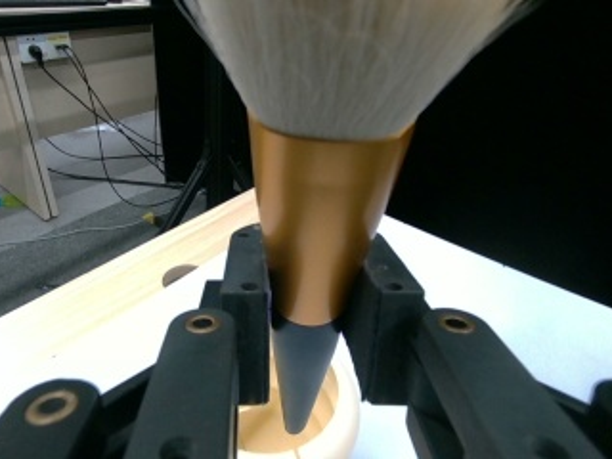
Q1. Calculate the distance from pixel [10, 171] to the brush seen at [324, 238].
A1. about 1971 mm

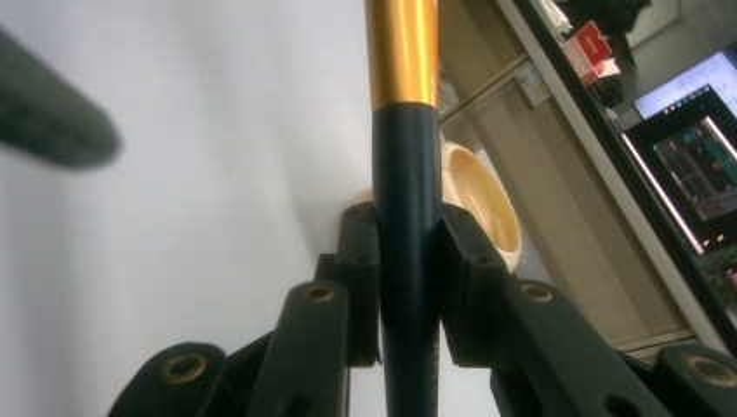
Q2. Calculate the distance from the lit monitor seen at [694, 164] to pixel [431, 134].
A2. about 2591 mm

